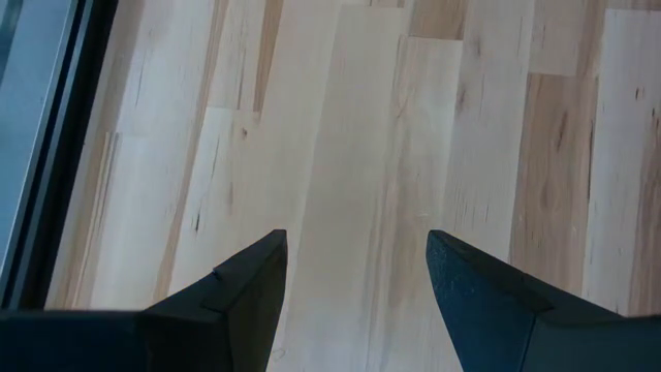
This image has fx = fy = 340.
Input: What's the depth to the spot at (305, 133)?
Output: 23.9 cm
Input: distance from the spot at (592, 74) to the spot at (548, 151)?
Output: 5.9 cm
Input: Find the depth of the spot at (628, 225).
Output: 20.5 cm
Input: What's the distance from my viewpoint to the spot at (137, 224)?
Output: 24.8 cm
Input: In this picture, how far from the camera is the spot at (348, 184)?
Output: 23.1 cm
